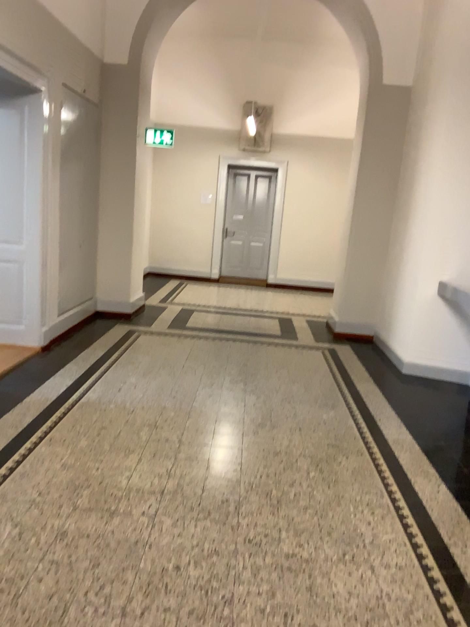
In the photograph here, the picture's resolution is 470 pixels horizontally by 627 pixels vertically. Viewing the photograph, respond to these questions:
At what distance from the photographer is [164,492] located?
9.00 feet

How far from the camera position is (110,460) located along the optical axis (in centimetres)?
302

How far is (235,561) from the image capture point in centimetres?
227

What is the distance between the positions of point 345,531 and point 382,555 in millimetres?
213

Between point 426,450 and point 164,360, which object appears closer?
point 426,450

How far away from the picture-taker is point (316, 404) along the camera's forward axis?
166 inches

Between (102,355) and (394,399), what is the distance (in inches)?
105

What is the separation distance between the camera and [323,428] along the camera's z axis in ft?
12.3

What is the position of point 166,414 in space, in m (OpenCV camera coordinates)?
(-0.50, 0.73, 3.76)

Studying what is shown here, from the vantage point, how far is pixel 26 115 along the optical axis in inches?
181

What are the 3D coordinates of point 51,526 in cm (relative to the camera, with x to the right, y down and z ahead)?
(-84, 98, 238)

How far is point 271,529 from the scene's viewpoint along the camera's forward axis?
2.52 meters

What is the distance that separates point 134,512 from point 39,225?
305cm

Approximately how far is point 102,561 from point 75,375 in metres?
2.37

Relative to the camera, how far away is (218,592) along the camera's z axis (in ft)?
6.79

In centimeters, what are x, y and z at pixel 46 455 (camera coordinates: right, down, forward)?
(-109, 83, 301)

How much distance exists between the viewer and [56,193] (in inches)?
191

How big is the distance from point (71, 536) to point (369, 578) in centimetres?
131

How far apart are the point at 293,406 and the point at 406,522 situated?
1.53m
